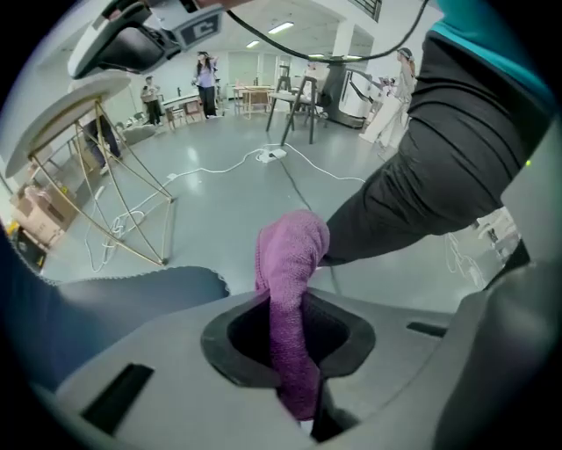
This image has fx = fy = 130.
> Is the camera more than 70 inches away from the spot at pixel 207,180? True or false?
False.
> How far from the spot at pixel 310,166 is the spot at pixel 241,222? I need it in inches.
Approx. 27.2 inches.
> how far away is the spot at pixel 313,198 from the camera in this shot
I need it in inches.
Approx. 30.5 inches.
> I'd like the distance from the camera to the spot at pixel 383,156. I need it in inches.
Approx. 54.8 inches.
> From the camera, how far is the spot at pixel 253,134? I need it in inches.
Approx. 50.1 inches.
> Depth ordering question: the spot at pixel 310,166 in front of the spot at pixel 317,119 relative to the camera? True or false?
True.
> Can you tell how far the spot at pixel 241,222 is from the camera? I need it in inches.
Approx. 25.0 inches.
